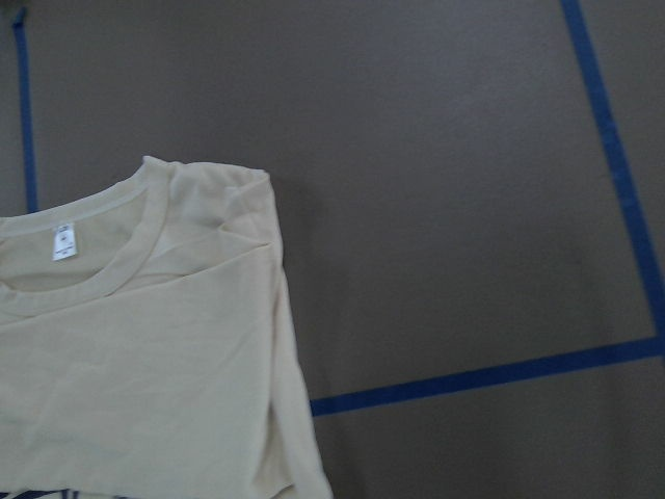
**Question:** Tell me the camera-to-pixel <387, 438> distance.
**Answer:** 0.281 m

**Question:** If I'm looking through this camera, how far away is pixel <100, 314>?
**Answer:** 0.339 m

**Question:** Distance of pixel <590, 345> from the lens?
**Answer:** 0.262 m

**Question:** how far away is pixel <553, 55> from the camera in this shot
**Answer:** 0.291 m

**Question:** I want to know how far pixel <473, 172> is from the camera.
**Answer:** 0.293 m

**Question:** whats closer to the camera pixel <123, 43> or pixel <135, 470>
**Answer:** Pixel <135, 470>

